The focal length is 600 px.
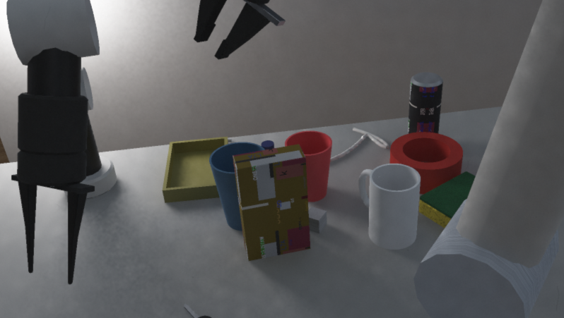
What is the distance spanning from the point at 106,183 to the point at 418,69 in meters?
0.82

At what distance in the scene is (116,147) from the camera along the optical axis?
4.859 feet

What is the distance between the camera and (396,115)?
5.004ft

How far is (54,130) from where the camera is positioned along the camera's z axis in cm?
59.8

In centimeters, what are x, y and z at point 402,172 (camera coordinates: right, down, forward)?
(17.2, 1.9, 85.2)

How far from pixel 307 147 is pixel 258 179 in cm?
20.7

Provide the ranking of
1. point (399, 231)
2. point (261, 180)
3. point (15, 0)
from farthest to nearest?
1. point (399, 231)
2. point (261, 180)
3. point (15, 0)

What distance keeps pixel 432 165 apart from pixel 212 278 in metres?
0.38

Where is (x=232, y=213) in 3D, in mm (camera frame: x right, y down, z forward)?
(-74, 82, 888)

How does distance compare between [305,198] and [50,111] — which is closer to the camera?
[50,111]

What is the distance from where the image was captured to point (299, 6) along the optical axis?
134.2 centimetres

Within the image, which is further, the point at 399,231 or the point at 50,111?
the point at 399,231

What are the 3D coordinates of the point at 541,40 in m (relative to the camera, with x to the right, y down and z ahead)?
(0.174, -0.080, 0.401)

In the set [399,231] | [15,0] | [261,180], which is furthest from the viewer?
[399,231]

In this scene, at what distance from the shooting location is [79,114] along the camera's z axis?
0.61 metres

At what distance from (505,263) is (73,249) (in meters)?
0.43

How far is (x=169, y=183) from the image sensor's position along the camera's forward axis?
100.8cm

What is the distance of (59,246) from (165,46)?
1.976ft

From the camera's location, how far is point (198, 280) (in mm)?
822

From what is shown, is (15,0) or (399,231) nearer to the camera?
(15,0)

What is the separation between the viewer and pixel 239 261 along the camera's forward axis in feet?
2.79

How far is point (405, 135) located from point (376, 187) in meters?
0.24

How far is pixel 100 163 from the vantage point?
39.87 inches
